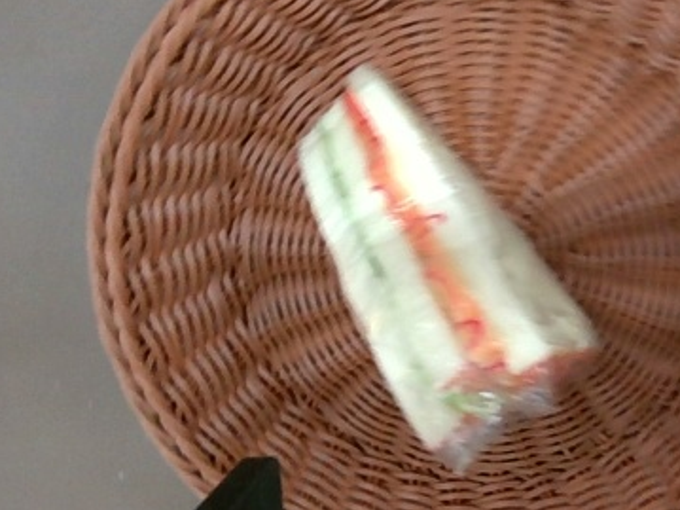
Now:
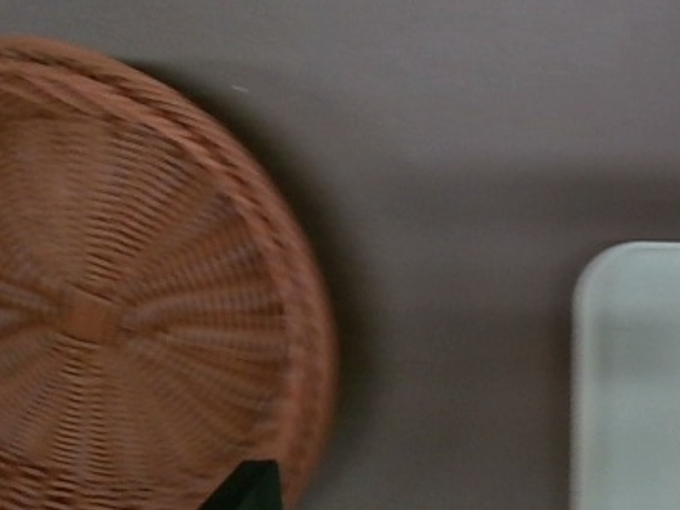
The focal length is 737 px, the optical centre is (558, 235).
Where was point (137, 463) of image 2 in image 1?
[551, 432]
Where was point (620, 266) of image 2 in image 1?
out of view
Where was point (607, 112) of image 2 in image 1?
out of view
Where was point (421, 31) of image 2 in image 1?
out of view
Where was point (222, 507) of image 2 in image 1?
on the gripper
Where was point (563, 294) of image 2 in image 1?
out of view
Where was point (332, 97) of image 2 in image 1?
out of view
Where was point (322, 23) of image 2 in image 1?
out of view
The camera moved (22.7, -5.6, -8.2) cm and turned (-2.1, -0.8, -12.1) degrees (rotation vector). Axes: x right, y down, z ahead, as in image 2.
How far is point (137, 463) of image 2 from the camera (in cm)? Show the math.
In image 1: (551, 432)
Lens distortion: small
Corrected for the turn = (551, 432) rotated by (2.1, 0.8, 12.1) degrees = (523, 399)
Disparity in x = 523 - 137 = 386 px
Pixels from centre = 523 - 558 = -35 px
Depth = (focal length * move right - pixels from centre * move ahead) / disparity = (737 * 22.7 - (-35) * (-8.2)) / 386 = (16729.9 - 287) / 386 = 16442.9 / 386 = 42.6 cm
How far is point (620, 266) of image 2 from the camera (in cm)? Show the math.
In image 1: out of view, so can't triangulate
Depth by eye: about 39.6 cm
